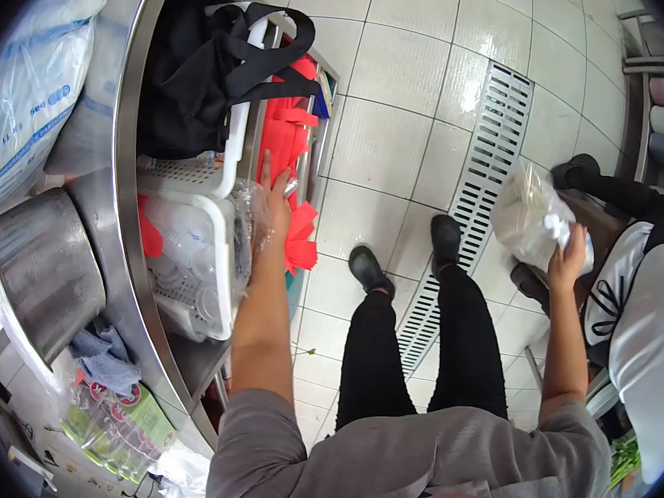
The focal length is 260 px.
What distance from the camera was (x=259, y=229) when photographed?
1.396 feet

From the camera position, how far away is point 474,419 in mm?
216

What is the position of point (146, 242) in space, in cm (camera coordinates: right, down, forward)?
(-27.0, -0.9, 29.9)

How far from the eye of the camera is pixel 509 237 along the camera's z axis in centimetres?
40.9

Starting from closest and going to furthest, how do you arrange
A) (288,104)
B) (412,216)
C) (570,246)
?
(570,246), (288,104), (412,216)

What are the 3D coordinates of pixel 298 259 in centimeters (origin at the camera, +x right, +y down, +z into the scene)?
(-7.9, 2.4, 59.2)

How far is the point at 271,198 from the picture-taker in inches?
18.54

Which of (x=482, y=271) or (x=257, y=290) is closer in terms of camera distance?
(x=257, y=290)

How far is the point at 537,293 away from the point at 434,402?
62.9 centimetres

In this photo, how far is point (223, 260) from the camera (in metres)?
0.284

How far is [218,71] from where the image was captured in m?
0.182

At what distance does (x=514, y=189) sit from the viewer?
408 mm

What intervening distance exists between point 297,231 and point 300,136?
20.7 centimetres

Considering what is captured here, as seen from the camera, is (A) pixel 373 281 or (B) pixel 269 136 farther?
(A) pixel 373 281

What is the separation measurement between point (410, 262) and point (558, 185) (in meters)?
0.671

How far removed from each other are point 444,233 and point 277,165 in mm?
642

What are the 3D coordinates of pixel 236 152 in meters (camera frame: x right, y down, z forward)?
(-0.100, -0.100, 0.239)

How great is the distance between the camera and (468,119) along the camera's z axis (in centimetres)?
69.7

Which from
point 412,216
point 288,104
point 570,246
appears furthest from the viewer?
point 412,216

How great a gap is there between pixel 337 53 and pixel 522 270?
1.008 metres

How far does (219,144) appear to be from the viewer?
0.826 feet

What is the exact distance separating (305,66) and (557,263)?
574mm

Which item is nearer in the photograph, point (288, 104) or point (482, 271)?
point (288, 104)
